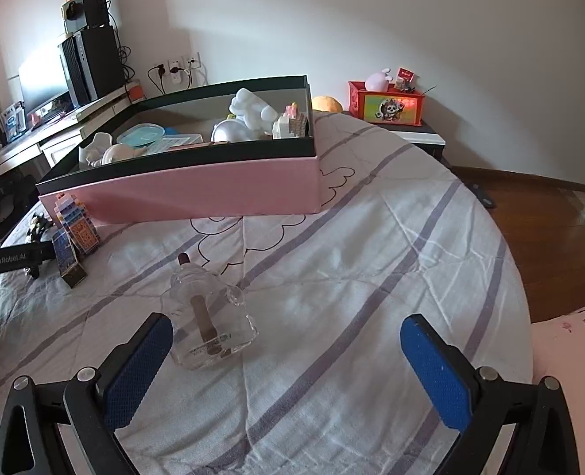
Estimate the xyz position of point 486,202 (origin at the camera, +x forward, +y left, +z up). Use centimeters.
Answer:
(132.7, -116.3, 21.3)

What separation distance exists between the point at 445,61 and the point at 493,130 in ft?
1.889

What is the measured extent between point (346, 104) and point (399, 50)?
418 mm

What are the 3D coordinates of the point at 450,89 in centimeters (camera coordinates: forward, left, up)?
(115.3, -87.0, 81.2)

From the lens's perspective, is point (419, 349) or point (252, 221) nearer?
point (419, 349)

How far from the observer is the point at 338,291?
14.5 centimetres

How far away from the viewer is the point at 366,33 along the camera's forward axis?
1006mm

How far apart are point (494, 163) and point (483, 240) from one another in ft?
6.060

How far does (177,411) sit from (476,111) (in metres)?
1.798

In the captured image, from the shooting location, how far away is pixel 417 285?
0.468 ft

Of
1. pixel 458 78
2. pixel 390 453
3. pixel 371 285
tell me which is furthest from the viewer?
pixel 458 78

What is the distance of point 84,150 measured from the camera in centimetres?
22.1

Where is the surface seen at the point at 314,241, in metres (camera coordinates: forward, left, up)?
(0.175, -0.014, -0.003)

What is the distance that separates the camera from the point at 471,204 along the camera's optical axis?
0.193 m

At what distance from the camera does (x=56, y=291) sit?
0.501 feet

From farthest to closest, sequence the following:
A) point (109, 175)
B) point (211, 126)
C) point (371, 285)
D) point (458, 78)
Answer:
point (458, 78), point (211, 126), point (109, 175), point (371, 285)

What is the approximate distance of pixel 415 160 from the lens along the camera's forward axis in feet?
0.814

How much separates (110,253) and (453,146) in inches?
68.64

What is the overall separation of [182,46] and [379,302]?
144.7 cm

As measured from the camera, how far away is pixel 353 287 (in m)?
0.146

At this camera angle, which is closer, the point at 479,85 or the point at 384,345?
the point at 384,345

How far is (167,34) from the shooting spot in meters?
0.971
